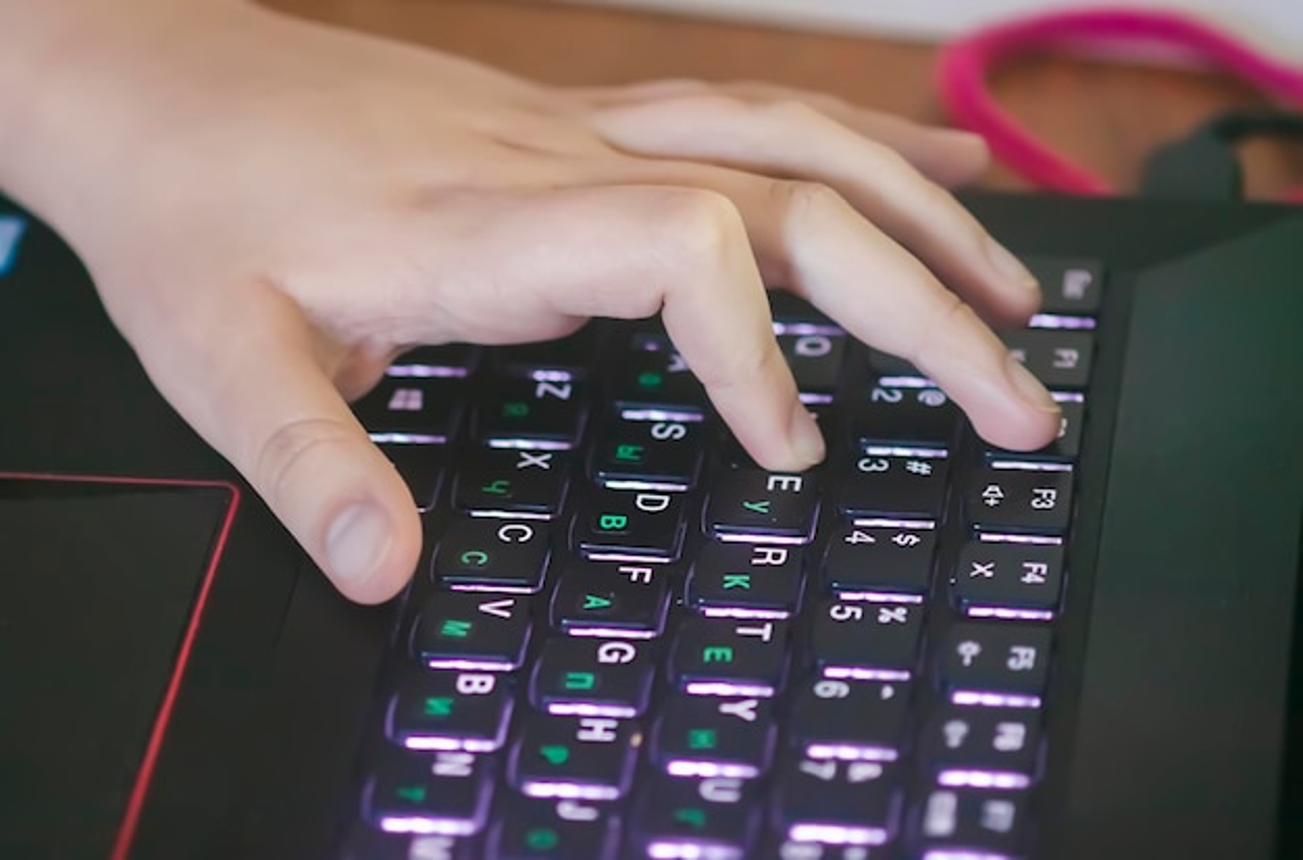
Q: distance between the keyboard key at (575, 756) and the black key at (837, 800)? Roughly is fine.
Around 35 mm
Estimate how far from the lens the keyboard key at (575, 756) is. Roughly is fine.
Around 347 mm
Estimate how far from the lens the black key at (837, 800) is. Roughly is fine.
Around 338 mm
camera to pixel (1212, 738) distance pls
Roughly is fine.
Around 342 mm
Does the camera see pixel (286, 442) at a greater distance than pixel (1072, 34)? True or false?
False
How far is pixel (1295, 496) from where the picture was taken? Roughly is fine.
Around 367 mm
